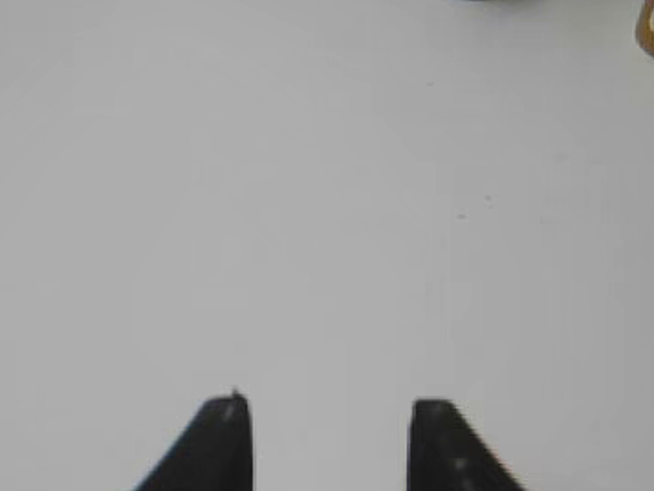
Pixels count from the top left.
Operator: In this picture, how far from the camera is the point at (x=284, y=466)? Answer in a sentence.
Robot: The distance from the camera to the point at (x=284, y=466) is 34 cm.
Operator: What's farther from the viewpoint: the point at (x=46, y=409) or the point at (x=566, y=92)? Answer in a sentence.
Robot: Looking at the point at (x=46, y=409) and the point at (x=566, y=92), the one further back is the point at (x=566, y=92).
Operator: Which has the larger depth value, the point at (x=491, y=486) or the point at (x=63, y=147)? Answer in a sentence.
Robot: Between the point at (x=63, y=147) and the point at (x=491, y=486), the one that lies farther from the camera is the point at (x=63, y=147).
Operator: is the point at (x=546, y=61) closer than 30 cm to the camera
Yes or no?
Robot: no
Operator: Tell me the distance from the viewpoint to the point at (x=32, y=61). Answer in a sentence.
Robot: The estimated depth of the point at (x=32, y=61) from the camera is 49 cm.
Operator: Any idea how far the point at (x=566, y=92) is from the point at (x=63, y=147)? Answer in a sentence.
Robot: The estimated distance from the point at (x=63, y=147) to the point at (x=566, y=92) is 26 cm.
Operator: What is the true 3D distance from the point at (x=546, y=61) to the point at (x=46, y=409)? Answer in a sentence.
Robot: Measured point to point, the point at (x=546, y=61) and the point at (x=46, y=409) are 31 cm apart.
